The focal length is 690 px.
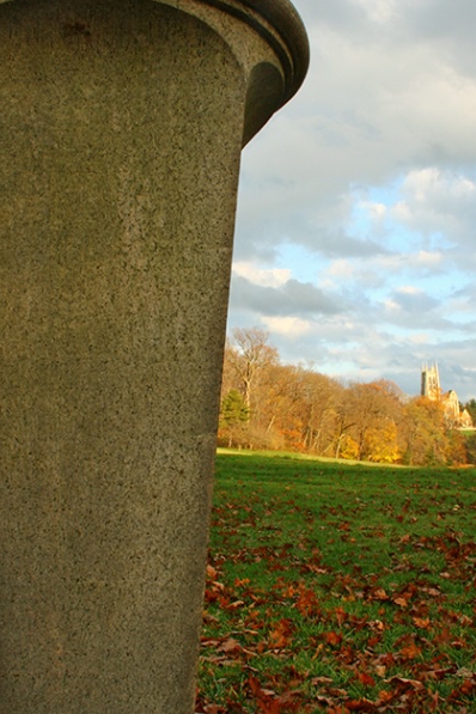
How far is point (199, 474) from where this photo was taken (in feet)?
6.05

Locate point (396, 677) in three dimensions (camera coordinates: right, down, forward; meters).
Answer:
(0.93, 1.88, 4.04)

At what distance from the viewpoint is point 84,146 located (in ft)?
5.94

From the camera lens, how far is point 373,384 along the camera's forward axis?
63843 millimetres

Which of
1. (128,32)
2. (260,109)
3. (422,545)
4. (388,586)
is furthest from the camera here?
(422,545)

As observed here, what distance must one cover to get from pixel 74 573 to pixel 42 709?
0.39 m

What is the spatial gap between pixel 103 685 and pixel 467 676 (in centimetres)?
302

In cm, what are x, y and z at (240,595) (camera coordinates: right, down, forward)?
(3, 212, 614)

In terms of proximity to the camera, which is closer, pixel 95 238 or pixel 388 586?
pixel 95 238

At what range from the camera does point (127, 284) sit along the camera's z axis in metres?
1.80

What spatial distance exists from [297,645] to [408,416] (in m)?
56.0

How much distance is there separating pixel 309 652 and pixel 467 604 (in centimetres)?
191

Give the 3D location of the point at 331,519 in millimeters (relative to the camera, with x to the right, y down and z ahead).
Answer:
(1473, 2555, 10830)

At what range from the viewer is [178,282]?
1819mm

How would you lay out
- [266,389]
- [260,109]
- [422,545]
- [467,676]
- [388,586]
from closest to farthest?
[260,109]
[467,676]
[388,586]
[422,545]
[266,389]

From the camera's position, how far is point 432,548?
848 centimetres

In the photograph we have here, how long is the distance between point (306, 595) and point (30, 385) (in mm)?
4788

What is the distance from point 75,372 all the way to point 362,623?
415 cm

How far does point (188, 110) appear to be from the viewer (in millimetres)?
1831

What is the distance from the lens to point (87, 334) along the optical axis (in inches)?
70.9

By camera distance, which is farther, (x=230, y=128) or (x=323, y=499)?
(x=323, y=499)

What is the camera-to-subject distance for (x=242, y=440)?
40.0m

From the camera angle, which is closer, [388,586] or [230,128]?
[230,128]
